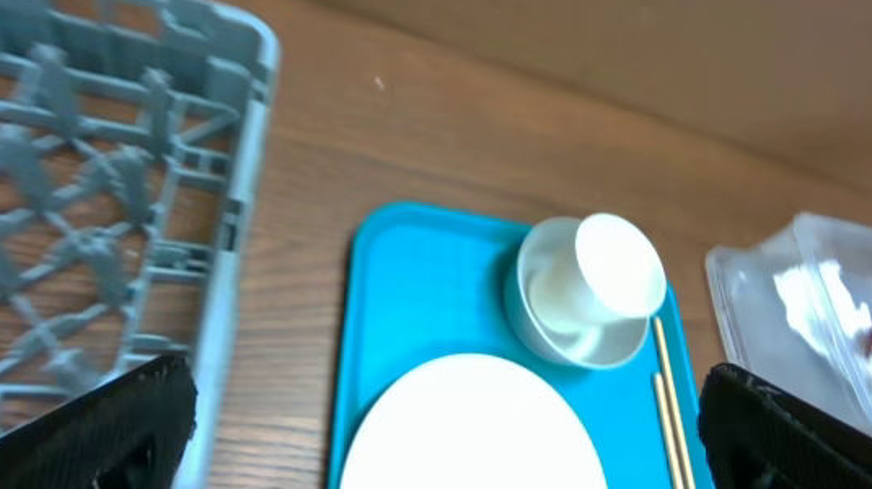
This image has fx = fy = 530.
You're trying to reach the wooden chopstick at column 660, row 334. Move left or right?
right
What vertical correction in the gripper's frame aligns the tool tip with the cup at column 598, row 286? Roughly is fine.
14 centimetres down
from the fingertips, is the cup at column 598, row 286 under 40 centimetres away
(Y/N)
Y
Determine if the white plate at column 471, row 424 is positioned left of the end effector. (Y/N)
N
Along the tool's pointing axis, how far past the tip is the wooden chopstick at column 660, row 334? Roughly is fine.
30 centimetres
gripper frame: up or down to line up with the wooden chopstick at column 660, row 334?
down
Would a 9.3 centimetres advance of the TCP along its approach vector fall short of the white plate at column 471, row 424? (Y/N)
Y
